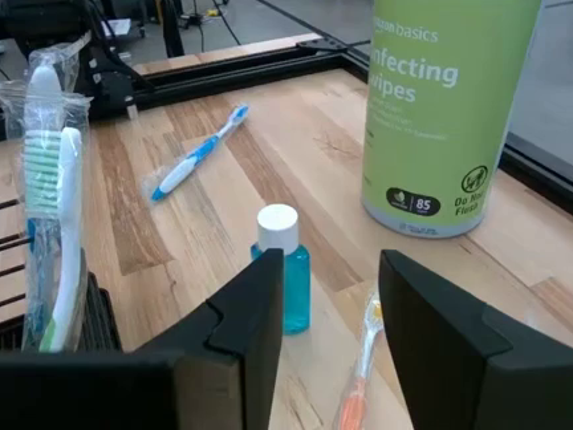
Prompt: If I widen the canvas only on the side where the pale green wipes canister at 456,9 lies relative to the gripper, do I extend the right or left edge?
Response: right

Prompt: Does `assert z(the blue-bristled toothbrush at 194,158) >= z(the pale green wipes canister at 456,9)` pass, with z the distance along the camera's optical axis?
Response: yes

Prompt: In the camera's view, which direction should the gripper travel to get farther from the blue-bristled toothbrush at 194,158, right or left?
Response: right

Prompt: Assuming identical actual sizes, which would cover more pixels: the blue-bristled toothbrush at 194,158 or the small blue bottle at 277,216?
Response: the small blue bottle

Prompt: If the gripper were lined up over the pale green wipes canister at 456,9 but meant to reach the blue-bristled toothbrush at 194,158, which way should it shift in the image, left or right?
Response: left

